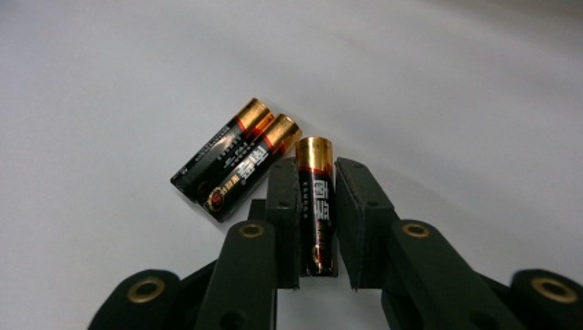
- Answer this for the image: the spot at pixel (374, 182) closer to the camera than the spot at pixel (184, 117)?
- yes
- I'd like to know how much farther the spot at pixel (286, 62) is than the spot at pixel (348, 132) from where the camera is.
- Around 0.022 metres, I think.
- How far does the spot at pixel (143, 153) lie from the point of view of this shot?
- Close to 0.137 metres.
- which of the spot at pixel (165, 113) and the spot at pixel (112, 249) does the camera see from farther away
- The spot at pixel (165, 113).
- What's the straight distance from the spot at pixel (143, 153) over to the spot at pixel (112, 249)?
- Close to 0.043 metres.
